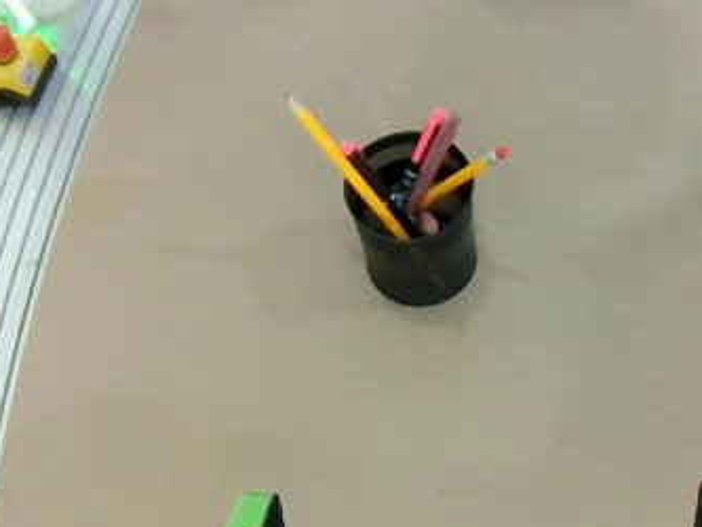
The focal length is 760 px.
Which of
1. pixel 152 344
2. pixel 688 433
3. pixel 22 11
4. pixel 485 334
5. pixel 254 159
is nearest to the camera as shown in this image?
pixel 688 433

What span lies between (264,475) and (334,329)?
115 millimetres

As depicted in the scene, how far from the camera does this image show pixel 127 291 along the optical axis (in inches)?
23.42

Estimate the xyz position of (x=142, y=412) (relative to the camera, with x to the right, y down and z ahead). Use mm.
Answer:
(-156, 107, 545)

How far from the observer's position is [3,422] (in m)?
0.710

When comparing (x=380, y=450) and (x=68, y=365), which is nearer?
(x=380, y=450)

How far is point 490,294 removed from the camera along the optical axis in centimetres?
54.3

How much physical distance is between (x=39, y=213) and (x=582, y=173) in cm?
58.7

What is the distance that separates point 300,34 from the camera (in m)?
0.694

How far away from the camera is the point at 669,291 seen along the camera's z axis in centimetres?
52.0

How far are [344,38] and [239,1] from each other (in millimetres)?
129

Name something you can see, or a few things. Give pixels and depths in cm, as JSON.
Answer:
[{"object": "holder", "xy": [420, 243], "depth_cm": 47.2}]

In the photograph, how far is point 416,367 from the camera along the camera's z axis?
526 mm

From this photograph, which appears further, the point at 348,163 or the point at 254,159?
the point at 254,159

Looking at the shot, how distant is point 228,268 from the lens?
588 millimetres

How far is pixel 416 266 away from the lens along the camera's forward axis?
0.501 m

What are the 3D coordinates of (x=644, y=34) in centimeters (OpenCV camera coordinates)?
(25.9, -21.1, 63.6)

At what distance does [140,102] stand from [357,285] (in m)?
0.290
